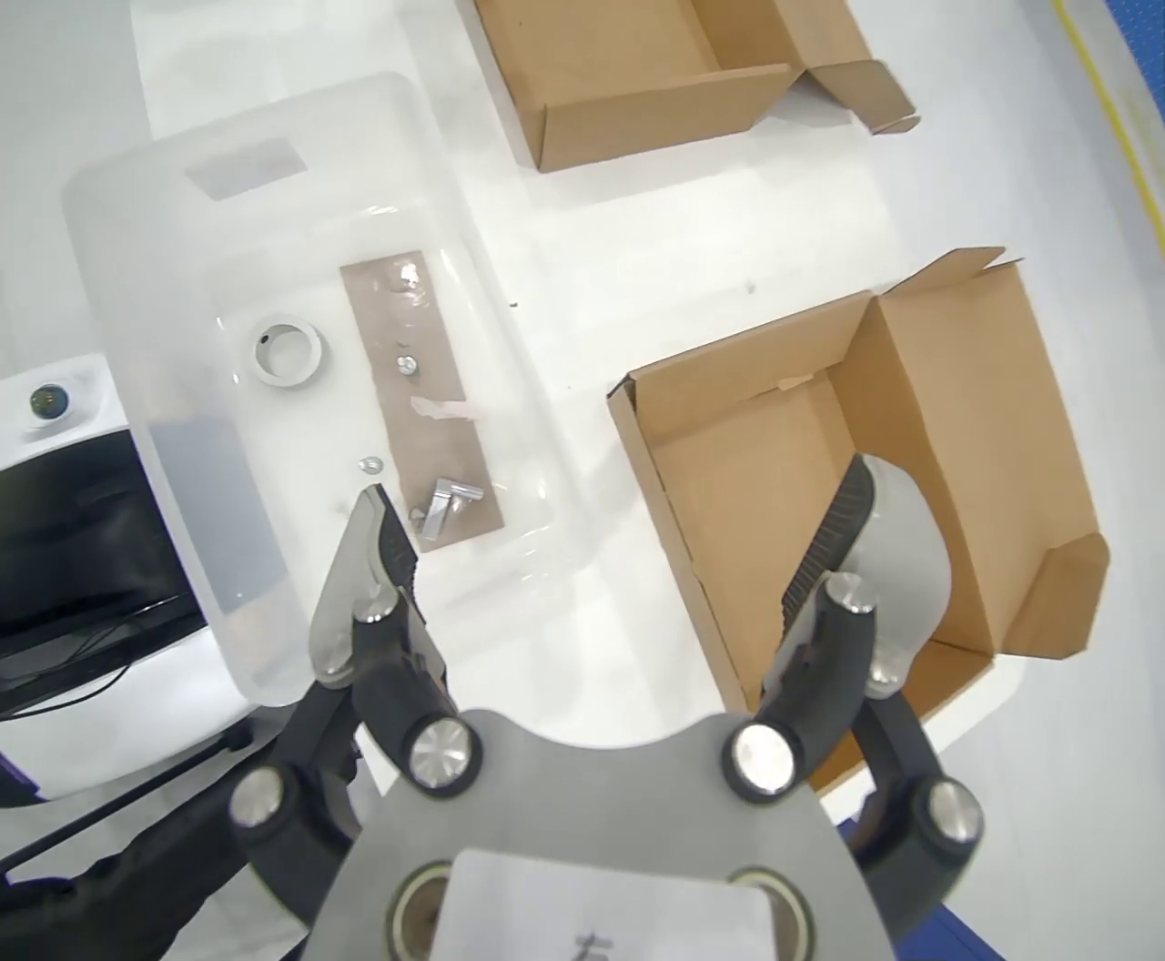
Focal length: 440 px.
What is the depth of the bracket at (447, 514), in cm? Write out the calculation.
Real span ≈ 4.6 cm
Edges: (437, 539), (462, 482)
Span in pixels = √((462 − 437)² + (539 − 482)²) = 62 px
Depth = focal length × real span / span in pixels = 440 × 4.6 / 62 = 32.6 cm
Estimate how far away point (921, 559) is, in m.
0.08
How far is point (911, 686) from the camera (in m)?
0.35
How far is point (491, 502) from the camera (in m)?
0.33
